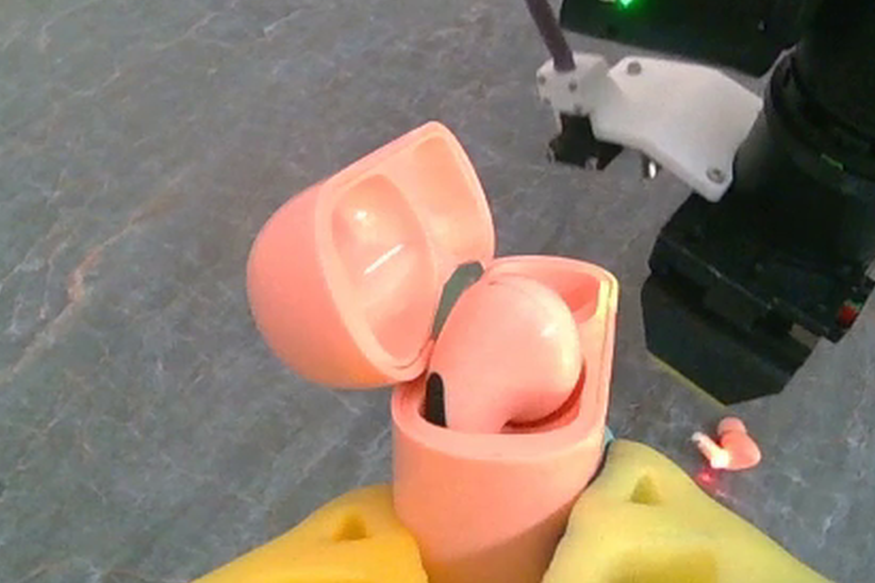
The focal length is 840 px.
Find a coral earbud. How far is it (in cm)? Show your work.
Position in the image: (507, 358)
Edges: (431, 370), (577, 330)
Size in the image = sqrt((577 - 431)^2 + (370 - 330)^2) = 151 px
Physical size ≈ 1.5 cm
Distance = focal length * physical size / size in the image = 840 * 1.5 / 151 = 8.3 cm
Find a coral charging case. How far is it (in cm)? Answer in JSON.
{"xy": [354, 258], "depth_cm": 8.4}
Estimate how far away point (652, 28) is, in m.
0.22
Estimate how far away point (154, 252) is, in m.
0.41
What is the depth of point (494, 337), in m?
0.08
